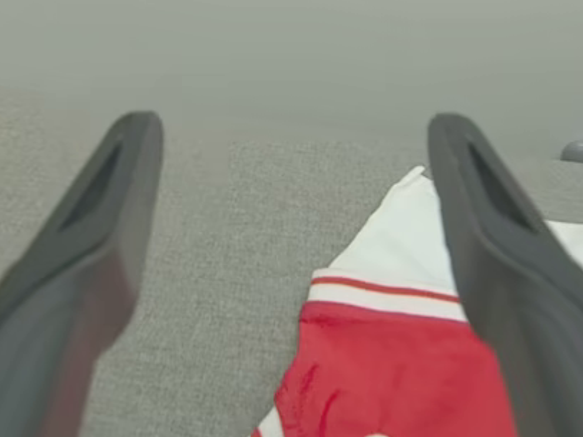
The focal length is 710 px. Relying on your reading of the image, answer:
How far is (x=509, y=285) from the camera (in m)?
0.076

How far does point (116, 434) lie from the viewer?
26.2 cm

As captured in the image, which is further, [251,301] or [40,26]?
[40,26]

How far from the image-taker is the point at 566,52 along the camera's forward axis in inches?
27.91

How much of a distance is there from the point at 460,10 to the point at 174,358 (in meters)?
0.531

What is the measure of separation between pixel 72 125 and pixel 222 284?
7.31 inches

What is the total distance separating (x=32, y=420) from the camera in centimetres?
6.9

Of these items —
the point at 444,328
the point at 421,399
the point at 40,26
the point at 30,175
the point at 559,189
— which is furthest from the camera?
the point at 40,26

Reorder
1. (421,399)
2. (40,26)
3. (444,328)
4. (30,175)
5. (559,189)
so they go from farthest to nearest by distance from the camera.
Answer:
(40,26), (559,189), (30,175), (444,328), (421,399)

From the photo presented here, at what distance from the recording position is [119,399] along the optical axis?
0.274 m

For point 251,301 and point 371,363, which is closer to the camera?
point 371,363

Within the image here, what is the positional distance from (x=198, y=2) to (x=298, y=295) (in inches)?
19.43

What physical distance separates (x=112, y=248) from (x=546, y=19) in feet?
2.296

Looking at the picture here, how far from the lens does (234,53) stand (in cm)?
76.2

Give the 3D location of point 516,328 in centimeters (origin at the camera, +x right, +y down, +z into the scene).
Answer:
(2.3, 1.1, 7.5)

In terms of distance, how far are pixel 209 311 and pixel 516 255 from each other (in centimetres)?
24.6

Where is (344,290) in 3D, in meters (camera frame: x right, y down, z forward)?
(0.024, 0.031, 0.323)

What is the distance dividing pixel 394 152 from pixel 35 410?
0.400m

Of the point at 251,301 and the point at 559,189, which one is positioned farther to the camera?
the point at 559,189

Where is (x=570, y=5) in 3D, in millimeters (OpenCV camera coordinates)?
(283, -213, 678)

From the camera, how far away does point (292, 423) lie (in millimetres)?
264

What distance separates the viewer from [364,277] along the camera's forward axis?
1.086ft

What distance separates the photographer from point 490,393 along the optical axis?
0.285 metres
